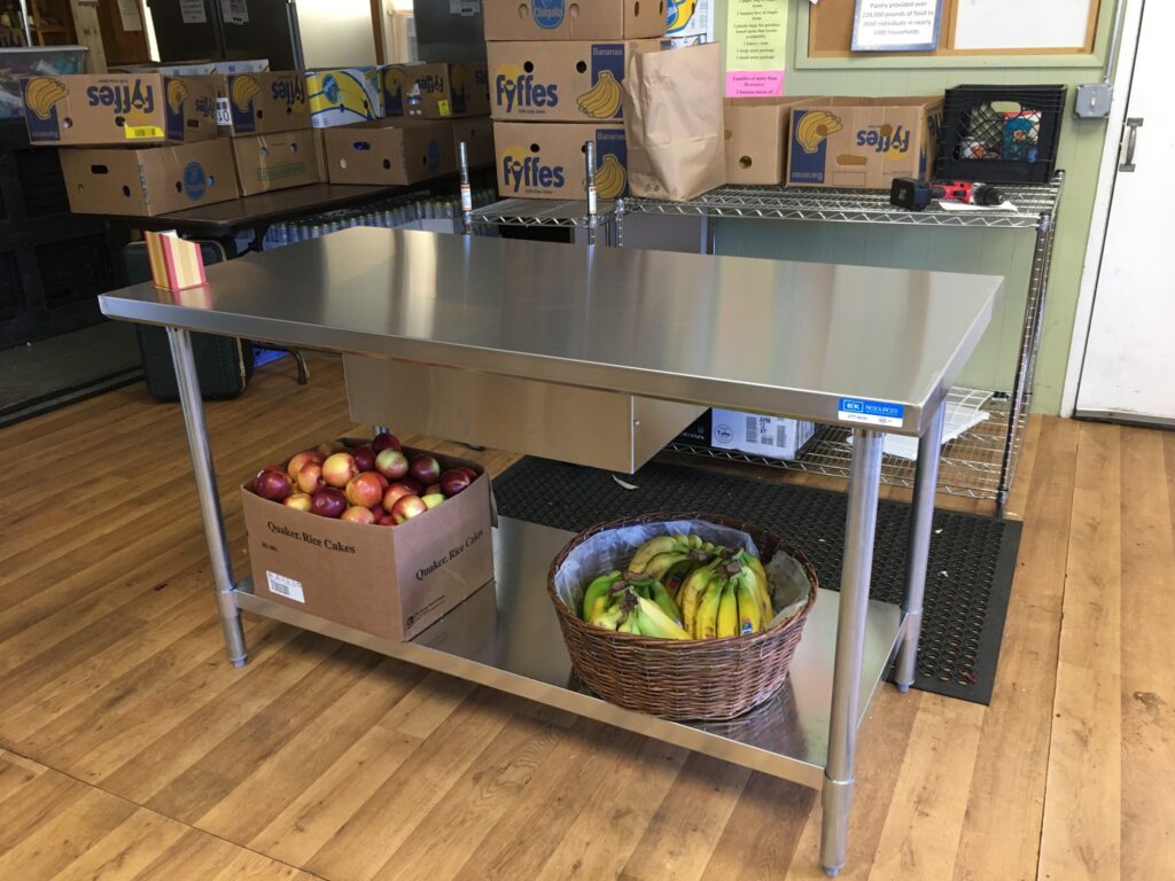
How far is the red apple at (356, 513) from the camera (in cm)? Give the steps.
Edge pixels: (341, 514), (375, 520)
Actual size ≈ 6.2 cm
Size in the image = √((375 - 341)² + (520 - 514)²) = 35 px
Focal length ≈ 1030 px
Depth = focal length × actual size / size in the image = 1030 × 6.2 / 35 = 182.5 cm
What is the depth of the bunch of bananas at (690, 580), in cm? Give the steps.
Edge pixels: (582, 595), (770, 595)
Actual size ≈ 30.3 cm
Size in the image = 770 - 582 = 188 px
Depth = focal length × actual size / size in the image = 1030 × 30.3 / 188 = 166.0 cm
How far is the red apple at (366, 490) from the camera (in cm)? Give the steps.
Edge pixels: (344, 490), (384, 490)
Actual size ≈ 7.2 cm
Size in the image = 384 - 344 = 40 px
Depth = focal length × actual size / size in the image = 1030 × 7.2 / 40 = 185.4 cm
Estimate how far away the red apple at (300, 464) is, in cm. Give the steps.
Edge pixels: (287, 473), (319, 453)
Actual size ≈ 7.3 cm
Size in the image = √((319 - 287)² + (473 - 453)²) = 38 px
Depth = focal length × actual size / size in the image = 1030 × 7.3 / 38 = 197.9 cm
